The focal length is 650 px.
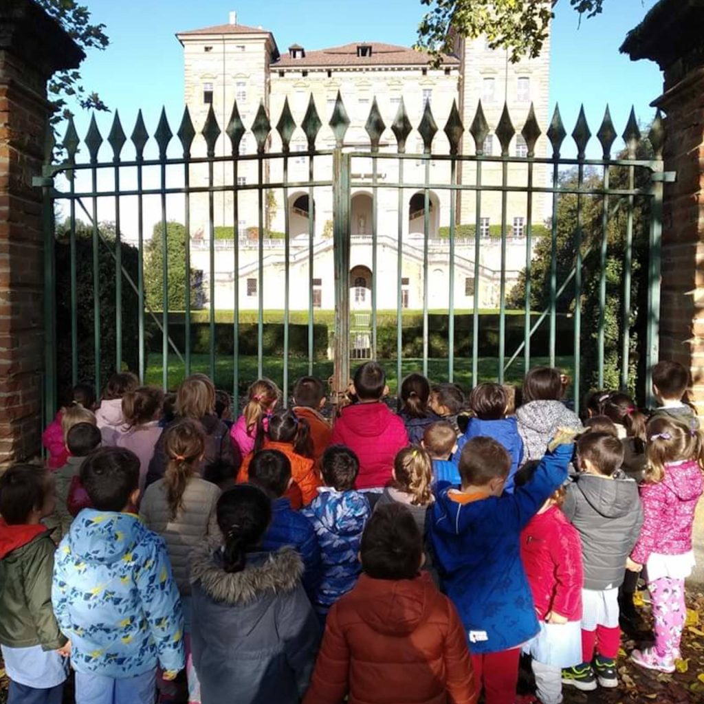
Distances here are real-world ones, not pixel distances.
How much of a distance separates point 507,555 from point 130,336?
5.88 m

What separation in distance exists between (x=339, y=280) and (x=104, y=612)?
267 cm

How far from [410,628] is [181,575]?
4.31ft

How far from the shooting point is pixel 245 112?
127ft

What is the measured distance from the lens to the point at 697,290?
4207 millimetres

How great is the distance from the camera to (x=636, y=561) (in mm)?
3391

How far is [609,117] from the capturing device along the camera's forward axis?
431 centimetres

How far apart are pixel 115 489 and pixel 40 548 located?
468mm

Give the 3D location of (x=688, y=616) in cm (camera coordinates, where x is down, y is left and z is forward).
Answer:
(157, -200, 387)

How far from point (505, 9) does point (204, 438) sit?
21.4ft

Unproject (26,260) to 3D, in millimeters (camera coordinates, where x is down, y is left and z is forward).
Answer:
(-641, 2292, 4590)

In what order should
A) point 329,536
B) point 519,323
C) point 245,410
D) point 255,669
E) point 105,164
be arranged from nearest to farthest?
point 255,669 → point 329,536 → point 245,410 → point 105,164 → point 519,323

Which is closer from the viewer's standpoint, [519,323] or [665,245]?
[665,245]

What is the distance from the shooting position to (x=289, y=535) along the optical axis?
8.31ft

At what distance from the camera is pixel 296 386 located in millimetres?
4066

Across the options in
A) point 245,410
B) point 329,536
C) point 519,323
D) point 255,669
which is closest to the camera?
point 255,669

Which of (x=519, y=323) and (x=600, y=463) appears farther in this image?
(x=519, y=323)

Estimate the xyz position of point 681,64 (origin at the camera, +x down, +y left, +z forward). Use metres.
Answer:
(-1.93, -2.21, 4.37)

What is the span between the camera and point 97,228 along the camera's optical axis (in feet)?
15.4

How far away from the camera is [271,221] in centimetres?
4044

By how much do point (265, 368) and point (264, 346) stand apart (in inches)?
245

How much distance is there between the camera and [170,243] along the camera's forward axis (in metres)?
34.3

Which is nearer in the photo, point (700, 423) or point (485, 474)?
point (485, 474)
